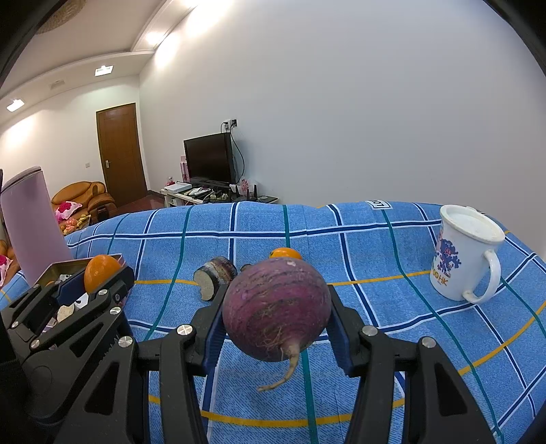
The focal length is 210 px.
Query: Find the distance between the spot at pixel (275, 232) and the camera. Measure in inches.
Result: 11.6 inches
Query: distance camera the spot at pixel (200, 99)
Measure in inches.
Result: 69.4 inches
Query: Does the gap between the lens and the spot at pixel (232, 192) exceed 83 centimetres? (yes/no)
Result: yes
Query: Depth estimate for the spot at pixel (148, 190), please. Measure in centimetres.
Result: 378.1 centimetres
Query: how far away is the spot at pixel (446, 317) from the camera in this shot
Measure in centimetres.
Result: 16.3 centimetres
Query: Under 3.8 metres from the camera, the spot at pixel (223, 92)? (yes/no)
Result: yes
